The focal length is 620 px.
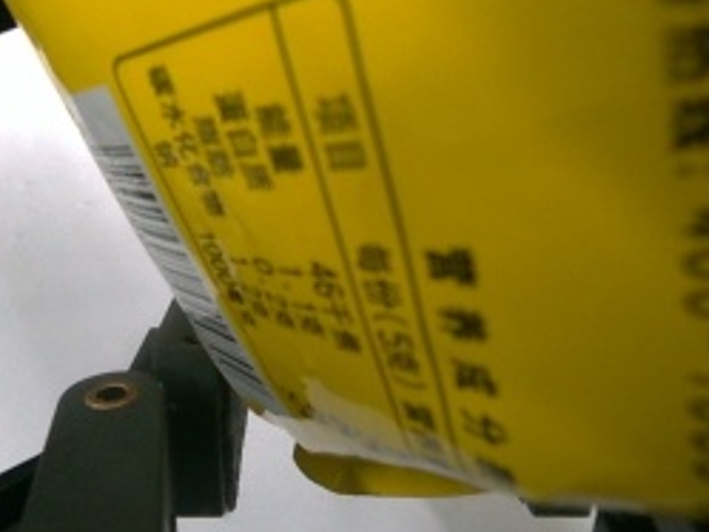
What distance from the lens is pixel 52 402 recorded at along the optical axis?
0.548 feet

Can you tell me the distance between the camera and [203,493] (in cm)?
8.3

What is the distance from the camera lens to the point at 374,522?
0.468 feet

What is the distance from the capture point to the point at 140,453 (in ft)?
0.21

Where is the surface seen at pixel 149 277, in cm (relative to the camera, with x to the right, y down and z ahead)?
(-6.5, 0.4, 19.3)

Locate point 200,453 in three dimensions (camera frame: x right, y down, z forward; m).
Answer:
(-0.021, 0.025, 0.082)

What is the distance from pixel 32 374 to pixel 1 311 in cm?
2.9

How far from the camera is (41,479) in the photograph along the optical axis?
0.197 ft

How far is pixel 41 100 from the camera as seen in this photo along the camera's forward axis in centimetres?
25.7

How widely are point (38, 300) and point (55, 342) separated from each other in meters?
0.02

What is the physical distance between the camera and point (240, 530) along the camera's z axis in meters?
0.14

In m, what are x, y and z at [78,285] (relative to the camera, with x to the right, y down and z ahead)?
(-0.089, 0.006, 0.192)

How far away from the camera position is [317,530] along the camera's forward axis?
0.14m

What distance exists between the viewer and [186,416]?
0.08 metres
